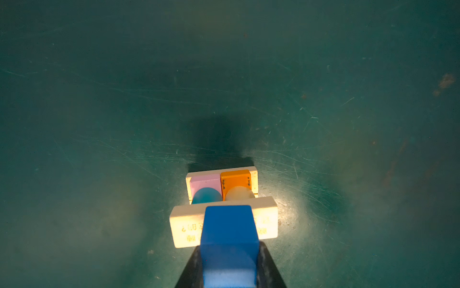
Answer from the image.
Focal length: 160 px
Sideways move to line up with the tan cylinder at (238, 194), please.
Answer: 1.2 centimeters right
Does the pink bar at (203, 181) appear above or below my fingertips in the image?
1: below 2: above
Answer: 2
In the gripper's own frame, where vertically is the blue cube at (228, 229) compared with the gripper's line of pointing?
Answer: 1.3 centimeters up
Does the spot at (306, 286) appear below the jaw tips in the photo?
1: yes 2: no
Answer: 1
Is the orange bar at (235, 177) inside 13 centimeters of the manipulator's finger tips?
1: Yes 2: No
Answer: 1
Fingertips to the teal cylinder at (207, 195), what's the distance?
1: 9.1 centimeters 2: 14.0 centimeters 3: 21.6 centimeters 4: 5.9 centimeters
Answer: 4
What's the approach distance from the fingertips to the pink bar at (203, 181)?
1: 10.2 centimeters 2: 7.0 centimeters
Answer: 2
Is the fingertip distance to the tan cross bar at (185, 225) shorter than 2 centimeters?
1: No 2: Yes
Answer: 1
